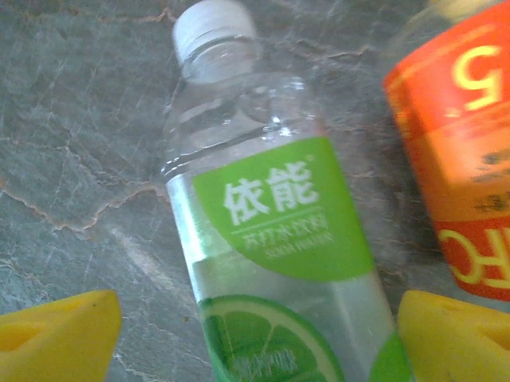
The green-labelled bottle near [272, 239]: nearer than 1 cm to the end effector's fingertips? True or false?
false
